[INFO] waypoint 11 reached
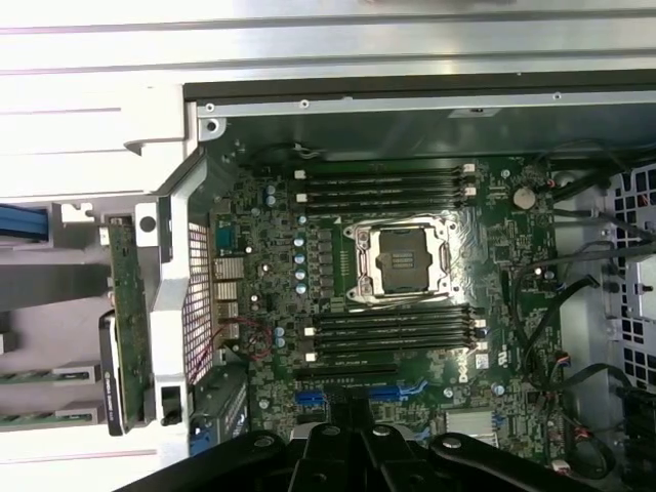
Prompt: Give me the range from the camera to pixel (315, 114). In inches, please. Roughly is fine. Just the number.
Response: 9

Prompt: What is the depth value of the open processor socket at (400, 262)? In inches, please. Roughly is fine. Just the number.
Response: 14

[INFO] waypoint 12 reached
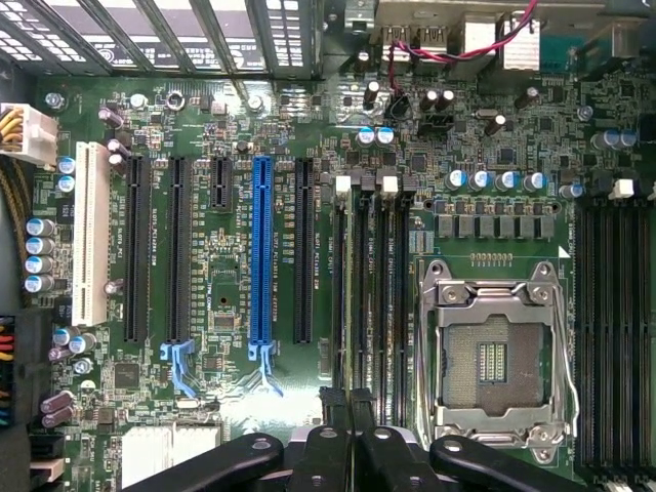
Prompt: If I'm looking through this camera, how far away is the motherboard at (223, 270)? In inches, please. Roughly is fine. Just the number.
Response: 8

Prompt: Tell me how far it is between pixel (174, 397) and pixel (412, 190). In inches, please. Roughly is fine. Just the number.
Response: 6

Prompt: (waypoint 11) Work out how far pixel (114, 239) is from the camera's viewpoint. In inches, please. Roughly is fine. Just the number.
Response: 12

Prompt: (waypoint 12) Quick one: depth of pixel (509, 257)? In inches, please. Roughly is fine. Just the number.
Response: 8

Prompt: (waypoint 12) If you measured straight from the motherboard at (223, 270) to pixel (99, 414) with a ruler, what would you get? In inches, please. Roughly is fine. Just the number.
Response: 4

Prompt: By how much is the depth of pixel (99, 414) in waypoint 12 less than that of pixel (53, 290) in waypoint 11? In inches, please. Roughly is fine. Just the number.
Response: 4

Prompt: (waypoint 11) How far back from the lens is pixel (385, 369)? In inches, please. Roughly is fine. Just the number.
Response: 14

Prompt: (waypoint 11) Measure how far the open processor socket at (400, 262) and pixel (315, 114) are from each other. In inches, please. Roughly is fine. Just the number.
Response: 7

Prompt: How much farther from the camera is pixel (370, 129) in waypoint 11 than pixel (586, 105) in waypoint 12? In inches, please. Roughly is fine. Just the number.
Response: 2

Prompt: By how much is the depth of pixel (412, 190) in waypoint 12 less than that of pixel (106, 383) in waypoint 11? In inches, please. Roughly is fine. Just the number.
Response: 4

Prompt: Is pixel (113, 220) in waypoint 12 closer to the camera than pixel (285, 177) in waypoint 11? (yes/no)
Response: yes

